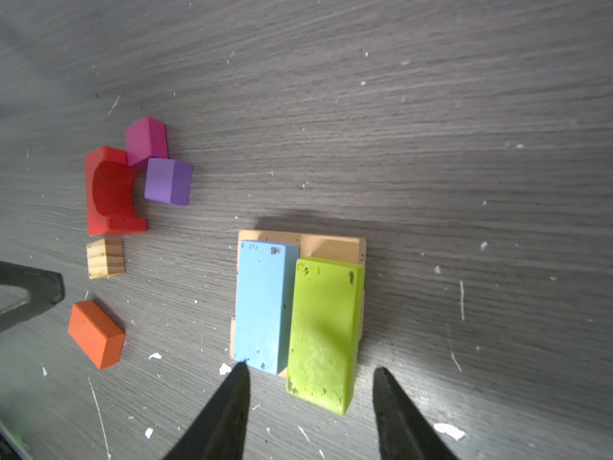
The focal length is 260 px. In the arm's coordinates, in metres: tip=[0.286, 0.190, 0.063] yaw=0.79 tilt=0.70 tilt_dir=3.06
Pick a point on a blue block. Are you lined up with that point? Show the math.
Blue block: pixel (267, 262)
Going straight down, the gripper lands at: (334, 354)
Offset right in the image: about -0.036 m
Offset up in the image: about 0.038 m
Image right, in the arm's axes = (cos(yaw), sin(yaw)) = (cos(0.79), sin(0.79)) = (0.704, 0.710)
Image up, in the arm's axes = (-sin(yaw), cos(yaw)) = (-0.710, 0.704)
Move = offset right * image right + offset up * image up = -0.036 * (0.704, 0.710) + 0.038 * (-0.710, 0.704) = (-0.052, 0.001) m
Target = tip + move = (0.286, 0.190) + (-0.052, 0.001) = (0.234, 0.191) m
Distance to move = sqrt((-0.052)^2 + 0.001^2) = 0.052 m
Lined up (within 0.02 m)? 0.052 >= 0.02, so no
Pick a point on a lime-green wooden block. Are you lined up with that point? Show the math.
Lime-green wooden block: pixel (328, 283)
Going straight down, the gripper lands at: (334, 354)
Offset right in the image: about -0.003 m
Offset up in the image: about 0.030 m
Image right, in the arm's axes = (cos(yaw), sin(yaw)) = (cos(0.79), sin(0.79)) = (0.704, 0.710)
Image up, in the arm's axes = (-sin(yaw), cos(yaw)) = (-0.710, 0.704)
Move = offset right * image right + offset up * image up = -0.003 * (0.704, 0.710) + 0.030 * (-0.710, 0.704) = (-0.023, 0.019) m
Target = tip + move = (0.286, 0.190) + (-0.023, 0.019) = (0.263, 0.209) m
Distance to move = sqrt((-0.023)^2 + 0.019^2) = 0.030 m
Lined up (within 0.02 m)? 0.030 >= 0.02, so no
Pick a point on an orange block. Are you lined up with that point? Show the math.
Orange block: pixel (98, 336)
Going straight down, the gripper lands at: (334, 354)
Offset right in the image: about -0.219 m
Offset up in the image: about -0.025 m, after correcting for the viewing angle (in raw pixels, the point is above the landing spot)
Image right, in the arm's axes = (cos(yaw), sin(yaw)) = (cos(0.79), sin(0.79)) = (0.704, 0.710)
Image up, in the arm's axes = (-sin(yaw), cos(yaw)) = (-0.710, 0.704)
Move = offset right * image right + offset up * image up = -0.219 * (0.704, 0.710) + (-0.025) * (-0.710, 0.704) = (-0.136, -0.173) m
Target = tip + move = (0.286, 0.190) + (-0.136, -0.173) = (0.150, 0.017) m
Distance to move = sqrt((-0.136)^2 + (-0.173)^2) = 0.220 m
Lined up (within 0.02 m)? 0.220 >= 0.02, so no
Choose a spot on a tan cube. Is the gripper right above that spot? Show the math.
Tan cube: pixel (106, 261)
Going straight down, the gripper lands at: (334, 354)
Offset right in the image: about -0.208 m
Offset up in the image: about 0.034 m
Image right, in the arm's axes = (cos(yaw), sin(yaw)) = (cos(0.79), sin(0.79)) = (0.704, 0.710)
Image up, in the arm's axes = (-sin(yaw), cos(yaw)) = (-0.710, 0.704)
Move = offset right * image right + offset up * image up = -0.208 * (0.704, 0.710) + 0.034 * (-0.710, 0.704) = (-0.171, -0.124) m
Target = tip + move = (0.286, 0.190) + (-0.171, -0.124) = (0.115, 0.066) m
Distance to move = sqrt((-0.171)^2 + (-0.124)^2) = 0.211 m
Lined up (within 0.02 m)? 0.211 >= 0.02, so no
